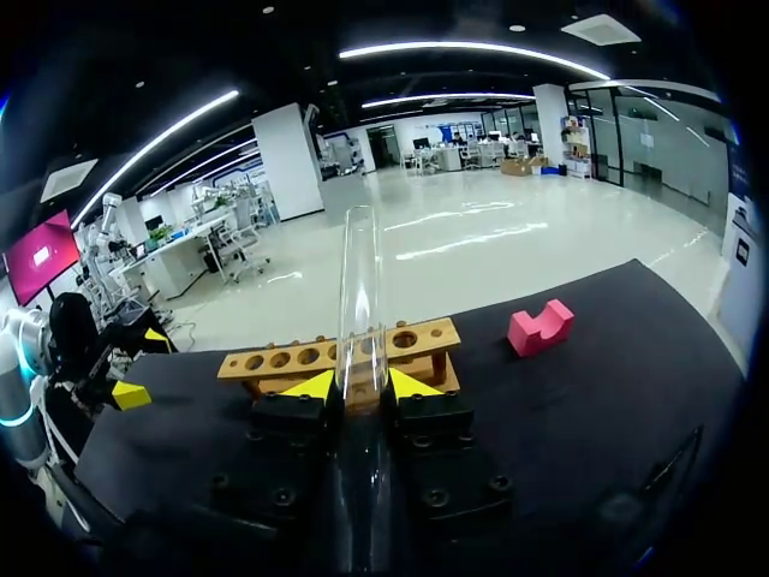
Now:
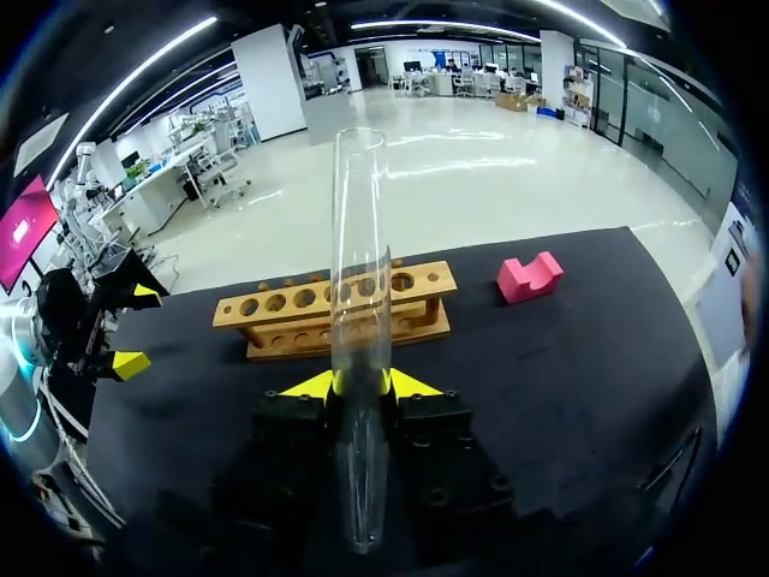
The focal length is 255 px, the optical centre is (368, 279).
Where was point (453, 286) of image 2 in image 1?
[457, 340]
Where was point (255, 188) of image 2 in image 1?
[274, 266]
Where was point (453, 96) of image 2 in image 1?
[462, 170]
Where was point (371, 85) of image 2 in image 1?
[385, 166]
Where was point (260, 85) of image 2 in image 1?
[279, 164]
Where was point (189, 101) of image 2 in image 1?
[212, 174]
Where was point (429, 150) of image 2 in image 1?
[442, 227]
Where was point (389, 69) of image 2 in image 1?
[400, 148]
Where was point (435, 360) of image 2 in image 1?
hidden
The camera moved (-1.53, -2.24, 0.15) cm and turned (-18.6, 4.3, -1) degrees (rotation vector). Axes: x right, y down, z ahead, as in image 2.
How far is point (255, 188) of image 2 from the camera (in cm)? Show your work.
In image 1: (274, 266)
Lens distortion: too large to triangulate
Estimated depth ≈ 263.6 cm
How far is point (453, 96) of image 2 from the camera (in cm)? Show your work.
In image 1: (462, 170)
Lens distortion: too large to triangulate
Estimated depth ≈ 467.2 cm
